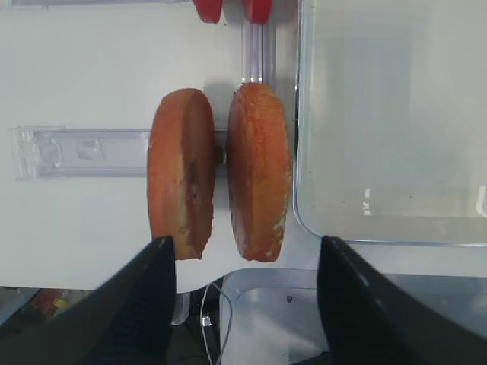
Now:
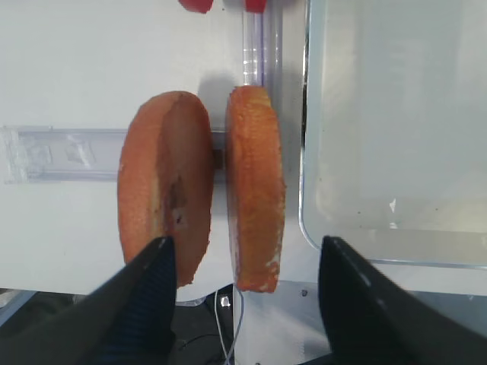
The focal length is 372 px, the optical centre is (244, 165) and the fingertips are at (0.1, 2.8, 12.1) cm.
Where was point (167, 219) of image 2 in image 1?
[188, 190]
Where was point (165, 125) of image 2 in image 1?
[186, 112]
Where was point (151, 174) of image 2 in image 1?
[177, 151]
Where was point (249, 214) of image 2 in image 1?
[262, 181]
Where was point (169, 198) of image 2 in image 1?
[189, 173]
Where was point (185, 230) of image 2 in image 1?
[199, 206]
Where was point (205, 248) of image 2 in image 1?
[210, 232]
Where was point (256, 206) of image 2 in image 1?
[267, 173]
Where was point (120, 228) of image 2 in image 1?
[148, 198]
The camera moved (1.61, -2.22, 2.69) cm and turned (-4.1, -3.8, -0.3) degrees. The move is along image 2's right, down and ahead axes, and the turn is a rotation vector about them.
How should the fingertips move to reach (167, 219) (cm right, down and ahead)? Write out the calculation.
Match in image 1: (188, 190)
Lens distortion: small
With the camera's turn undone = (188, 190) rotated by (4.1, 3.8, 0.3) degrees = (213, 163)
Shift in y = 163 - 219 = -56 px
Pixels from centre = 163 - 165 = -2 px
Depth = (focal length · move down - pixels from centre · move ahead) / shift = (372 · (-2.22) - (-2) · 2.69) / (-56) = (-825.84 - (-5.38)) / (-56) = -820.46 / (-56) = 14.7 cm
Right of the camera = (x - centre x) · depth / focal length = (167 - 244) · 14.7 / 372 = -3.0 cm
Down from the camera = (y - centre y) · depth / focal length = (219 - 165) · 14.7 / 372 = 2.1 cm
Offset = (right, down, depth) - fingertips = (-3.0, 2.1, 14.7) - (0.1, 2.8, 12.1) = (-3.1, -0.7, 2.6) cm
Between the fingers? no
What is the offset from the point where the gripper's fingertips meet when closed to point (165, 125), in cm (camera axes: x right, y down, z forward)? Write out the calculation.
Match in image 1: (186, 112)
Lens distortion: small
With the camera's turn undone = (186, 112) rotated by (4.1, 3.8, 0.3) degrees = (211, 85)
Shift in x = 211 - 165 = 46 px
Pixels from centre = 211 - 244 = -33 px
Depth = (focal length · move right - pixels from centre · move ahead) / shift = (372 · 1.61 - (-33) · 2.69) / 46 = (598.92 - (-88.77)) / 46 = 687.69 / 46 = 14.9 cm
Right of the camera = (x - centre x) · depth / focal length = (165 - 244) · 14.9 / 372 = -3.2 cm
Down from the camera = (y - centre y) · depth / focal length = (125 - 165) · 14.9 / 372 = -1.6 cm
Offset = (right, down, depth) - fingertips = (-3.2, -1.6, 14.9) - (0.1, 2.8, 12.1) = (-3.3, -4.4, 2.8) cm
Between the fingers? no
